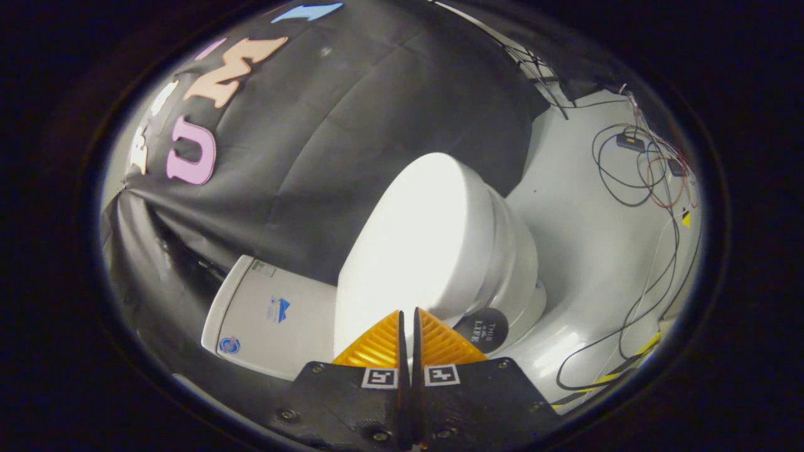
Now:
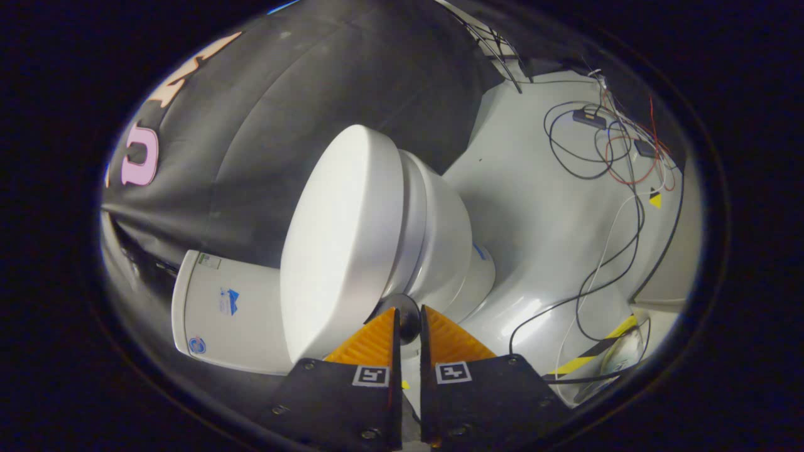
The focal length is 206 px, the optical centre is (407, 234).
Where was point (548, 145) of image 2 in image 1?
[597, 173]
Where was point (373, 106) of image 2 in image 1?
[436, 133]
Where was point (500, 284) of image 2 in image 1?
[548, 313]
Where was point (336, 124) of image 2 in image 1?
[402, 150]
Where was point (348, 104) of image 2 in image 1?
[413, 130]
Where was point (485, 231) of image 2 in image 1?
[540, 261]
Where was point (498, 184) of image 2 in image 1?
[553, 215]
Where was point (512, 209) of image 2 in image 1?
[566, 240]
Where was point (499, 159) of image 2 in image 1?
[553, 189]
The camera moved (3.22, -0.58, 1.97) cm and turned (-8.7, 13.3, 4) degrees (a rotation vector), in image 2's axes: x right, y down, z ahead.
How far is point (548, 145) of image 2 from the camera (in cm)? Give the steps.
Same point in image 1: (597, 173)
Lens distortion: too large to triangulate
Depth ≈ 44.3 cm
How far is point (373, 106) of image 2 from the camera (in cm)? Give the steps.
Same point in image 1: (436, 133)
Lens distortion: too large to triangulate
Depth ≈ 45.9 cm
